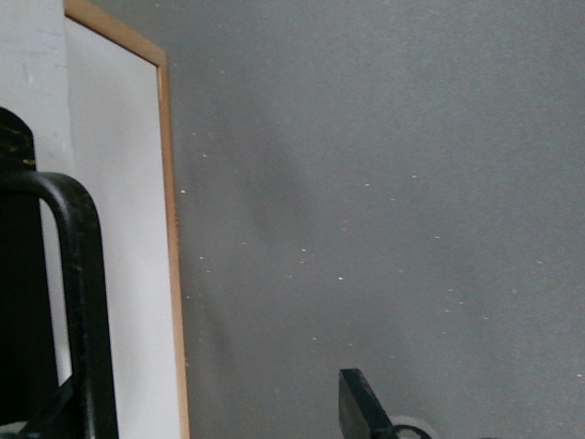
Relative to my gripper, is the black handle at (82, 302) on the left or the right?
left

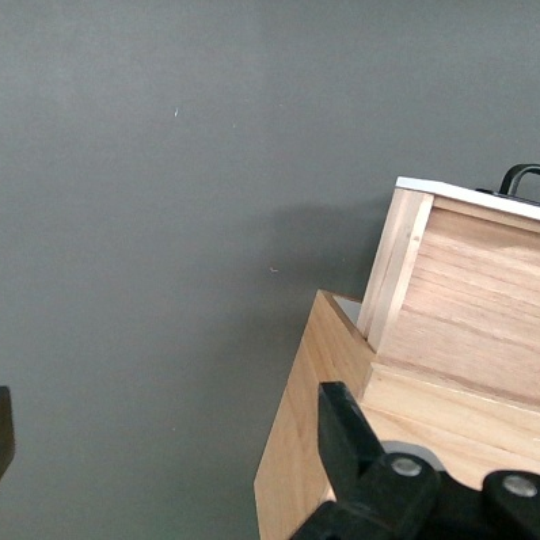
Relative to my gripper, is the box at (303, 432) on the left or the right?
right

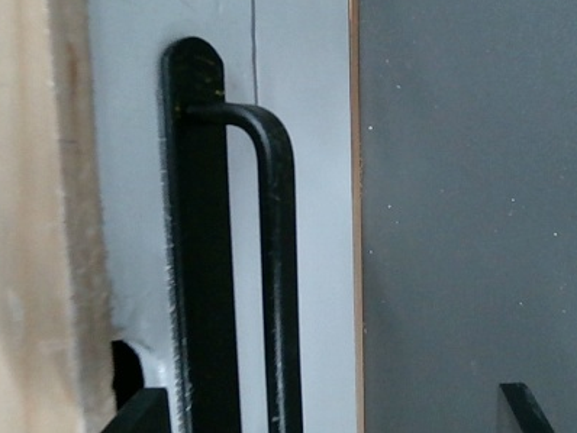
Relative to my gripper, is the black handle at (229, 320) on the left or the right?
left

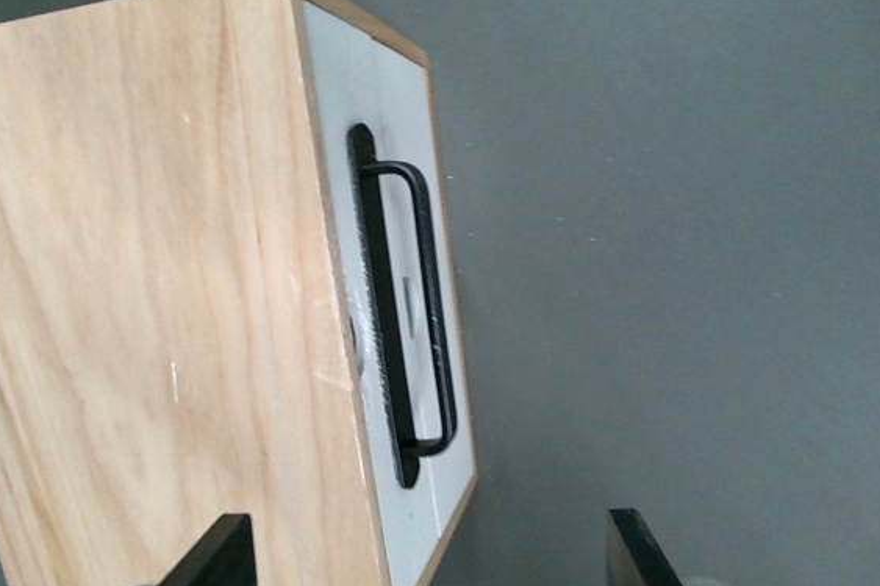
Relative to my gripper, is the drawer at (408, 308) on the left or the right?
left

